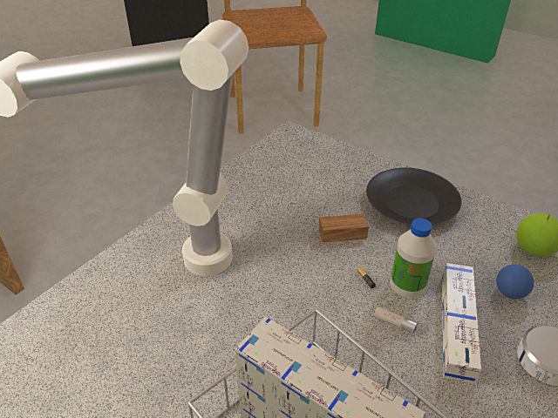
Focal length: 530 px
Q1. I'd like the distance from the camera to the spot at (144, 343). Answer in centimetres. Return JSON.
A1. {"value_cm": 80.7}

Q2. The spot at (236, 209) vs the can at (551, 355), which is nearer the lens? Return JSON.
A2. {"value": "can at (551, 355)"}

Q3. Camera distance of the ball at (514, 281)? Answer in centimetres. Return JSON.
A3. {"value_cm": 84.4}

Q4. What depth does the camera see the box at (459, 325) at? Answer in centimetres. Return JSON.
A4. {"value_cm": 79.1}

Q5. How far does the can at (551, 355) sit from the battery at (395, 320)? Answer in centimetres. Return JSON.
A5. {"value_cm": 21.9}

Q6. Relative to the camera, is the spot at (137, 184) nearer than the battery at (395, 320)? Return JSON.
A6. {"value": false}

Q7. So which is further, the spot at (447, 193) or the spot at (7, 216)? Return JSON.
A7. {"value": "spot at (7, 216)"}

